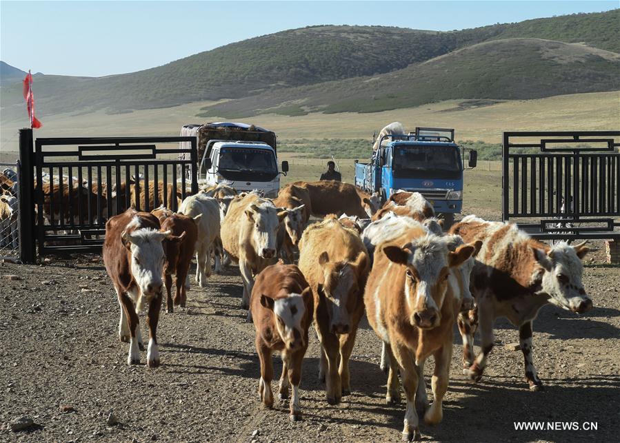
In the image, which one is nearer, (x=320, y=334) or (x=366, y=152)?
(x=320, y=334)

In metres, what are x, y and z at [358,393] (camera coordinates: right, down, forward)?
(0.50, 1.77, 8.36)

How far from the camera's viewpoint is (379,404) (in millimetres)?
8031

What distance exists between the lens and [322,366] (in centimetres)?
876

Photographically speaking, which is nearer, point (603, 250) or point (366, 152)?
point (603, 250)

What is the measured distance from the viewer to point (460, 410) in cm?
783

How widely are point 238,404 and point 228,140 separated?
19.7 m

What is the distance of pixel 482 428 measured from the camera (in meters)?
7.37

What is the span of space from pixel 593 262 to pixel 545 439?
36.2 ft

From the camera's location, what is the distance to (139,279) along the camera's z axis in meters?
9.00

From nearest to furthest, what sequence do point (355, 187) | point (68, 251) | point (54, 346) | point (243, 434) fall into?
point (243, 434) < point (54, 346) < point (68, 251) < point (355, 187)

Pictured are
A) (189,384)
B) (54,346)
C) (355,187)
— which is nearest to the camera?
(189,384)

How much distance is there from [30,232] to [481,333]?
10449 mm

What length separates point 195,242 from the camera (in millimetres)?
12180

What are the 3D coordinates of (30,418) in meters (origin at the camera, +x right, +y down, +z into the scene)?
(-2.53, 1.78, 7.37)

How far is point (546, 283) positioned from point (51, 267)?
414 inches

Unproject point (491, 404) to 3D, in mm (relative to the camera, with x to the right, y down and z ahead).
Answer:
(1785, 1806, 8023)

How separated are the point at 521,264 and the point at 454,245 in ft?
5.93

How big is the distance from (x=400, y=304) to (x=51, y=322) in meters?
6.12

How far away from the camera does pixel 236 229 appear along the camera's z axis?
41.3 feet

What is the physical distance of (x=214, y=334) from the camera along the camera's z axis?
10828 mm

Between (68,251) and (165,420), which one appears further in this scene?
(68,251)

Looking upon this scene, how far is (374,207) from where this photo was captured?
60.8 ft
